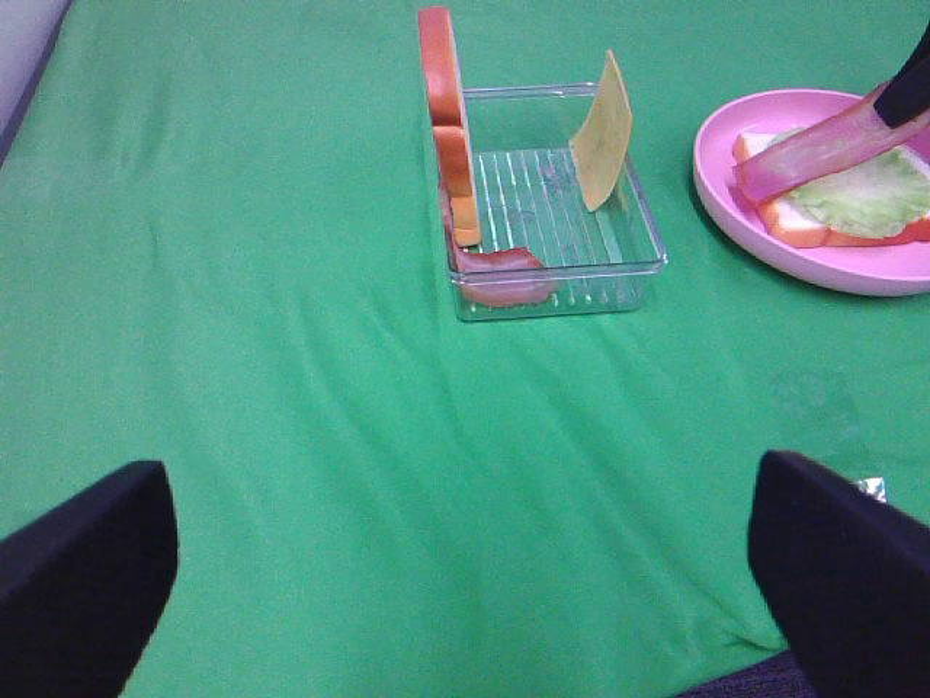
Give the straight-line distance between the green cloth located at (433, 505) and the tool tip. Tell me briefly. The fingertips are 26.8cm from the green cloth.
